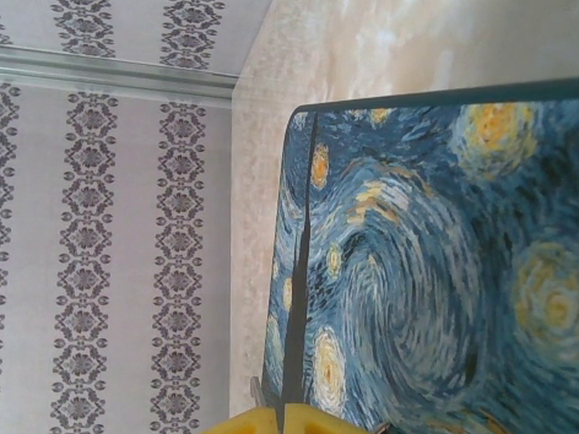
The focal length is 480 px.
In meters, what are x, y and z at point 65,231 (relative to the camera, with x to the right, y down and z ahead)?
(-0.322, 0.020, 0.685)

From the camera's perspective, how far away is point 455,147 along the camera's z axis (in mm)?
93

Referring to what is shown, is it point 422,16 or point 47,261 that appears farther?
point 47,261

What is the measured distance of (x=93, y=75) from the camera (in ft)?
2.351

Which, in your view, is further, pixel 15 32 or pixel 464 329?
pixel 15 32

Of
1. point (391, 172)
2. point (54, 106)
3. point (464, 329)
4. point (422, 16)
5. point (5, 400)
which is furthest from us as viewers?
point (54, 106)

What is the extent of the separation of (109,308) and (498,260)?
26.85 inches

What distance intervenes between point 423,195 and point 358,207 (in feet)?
0.091

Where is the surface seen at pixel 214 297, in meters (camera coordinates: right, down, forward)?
(-0.115, 0.123, 0.730)

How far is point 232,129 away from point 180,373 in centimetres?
36.9

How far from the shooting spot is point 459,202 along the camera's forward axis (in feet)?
0.298

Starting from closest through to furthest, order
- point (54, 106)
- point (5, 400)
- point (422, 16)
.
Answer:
point (422, 16), point (5, 400), point (54, 106)

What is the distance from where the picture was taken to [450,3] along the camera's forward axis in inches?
8.26

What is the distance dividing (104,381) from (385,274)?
0.657m

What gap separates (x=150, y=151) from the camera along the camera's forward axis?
0.743m

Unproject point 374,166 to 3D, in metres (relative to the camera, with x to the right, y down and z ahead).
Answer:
(0.021, -0.012, 0.121)

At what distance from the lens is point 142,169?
73.5 centimetres

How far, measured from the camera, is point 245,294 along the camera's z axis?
57.3 cm

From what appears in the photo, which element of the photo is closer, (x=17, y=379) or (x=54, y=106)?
(x=17, y=379)

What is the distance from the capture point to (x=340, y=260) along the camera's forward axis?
0.438 ft

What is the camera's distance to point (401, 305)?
0.104 m

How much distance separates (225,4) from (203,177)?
26.0 centimetres
